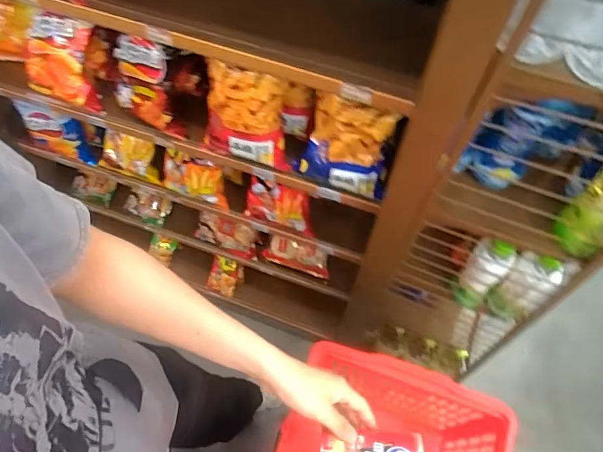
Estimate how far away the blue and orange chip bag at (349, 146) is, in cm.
74.2
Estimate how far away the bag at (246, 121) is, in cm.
77.4
